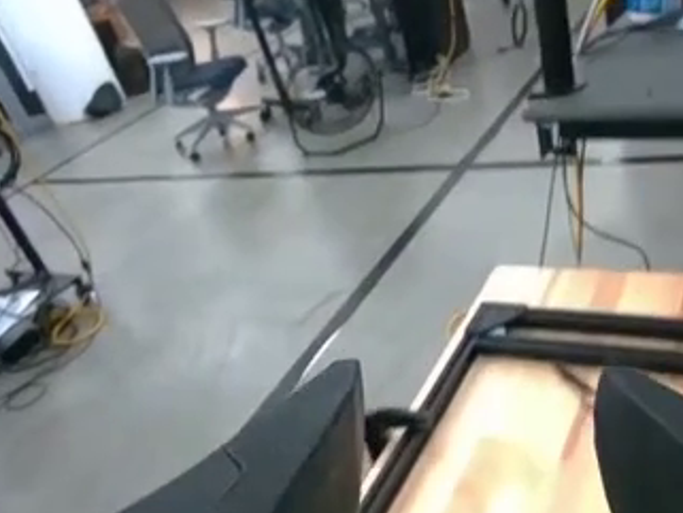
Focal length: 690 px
Of the spot at pixel <379, 303> and the spot at pixel <122, 50>, which is a longer way from the camera?
=> spot at pixel <122, 50>
What's the depth of the spot at pixel <96, 418> in this frame, in centimeters?
=> 254
Could you estimate how far the spot at pixel <84, 439> is from the camera, in centimeters?
=> 246
Would you say the spot at pixel <364, 30> sits under 800 cm away from the camera? (Y/N)
=> Y
What is the distance between the camera and the spot at pixel <13, 282>, in centimeters?
=> 337
